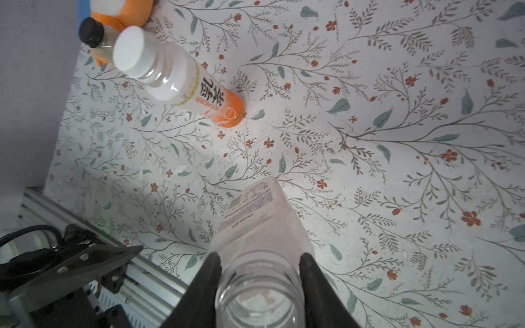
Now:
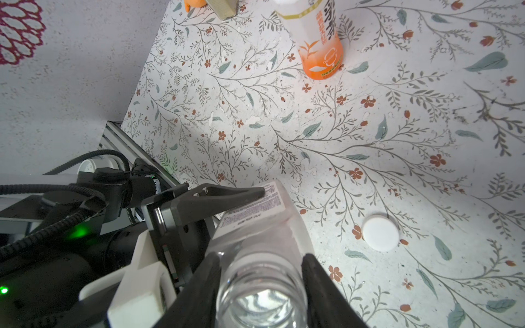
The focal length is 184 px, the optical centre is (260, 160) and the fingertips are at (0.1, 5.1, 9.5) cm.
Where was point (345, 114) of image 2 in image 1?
[254, 155]
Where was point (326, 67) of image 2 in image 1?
[229, 120]
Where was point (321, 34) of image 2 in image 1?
[208, 107]
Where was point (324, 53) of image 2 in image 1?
[222, 112]
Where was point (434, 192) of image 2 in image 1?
[324, 209]
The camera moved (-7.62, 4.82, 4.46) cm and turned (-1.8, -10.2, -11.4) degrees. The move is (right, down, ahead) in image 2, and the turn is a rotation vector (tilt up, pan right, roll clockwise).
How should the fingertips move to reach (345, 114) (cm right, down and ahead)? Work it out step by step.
Match in image 1: (254, 155)
Lens distortion: small
Without the rotation = (254, 155) rotated by (1.8, 10.2, 11.4) degrees = (288, 151)
Disparity in x = 288 - 345 = -57 px
Pixels from centre = 288 - 260 = 28 px
Depth = (focal length · move right - pixels from centre · move ahead) / disparity = (184 · (-7.62) - 28 · 4.46) / (-57) = (-1402.08 - 124.88) / (-57) = -1526.96 / (-57) = 26.8 cm
Right of the camera ≈ 12.4 cm
Down from the camera ≈ -6.3 cm
Offset = (right, down, depth) - fingertips = (12.4, -6.3, 26.8) - (0.1, 5.1, 9.5) = (12.3, -11.4, 17.3) cm
If I closed now, would that point be between the fingertips? no
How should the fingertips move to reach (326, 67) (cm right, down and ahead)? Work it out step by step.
Match in image 1: (229, 120)
Lens distortion: small
Without the rotation = (229, 120) rotated by (1.8, 10.2, 11.4) degrees = (271, 112)
Disparity in x = 271 - 326 = -55 px
Pixels from centre = 271 - 260 = 11 px
Depth = (focal length · move right - pixels from centre · move ahead) / disparity = (184 · (-7.62) - 11 · 4.46) / (-55) = (-1402.08 - 49.06) / (-55) = -1451.14 / (-55) = 26.4 cm
Right of the camera ≈ 9.5 cm
Down from the camera ≈ -12.5 cm
Offset = (right, down, depth) - fingertips = (9.5, -12.5, 26.4) - (0.1, 5.1, 9.5) = (9.4, -17.6, 16.9) cm
If I closed now, would that point be between the fingertips? no
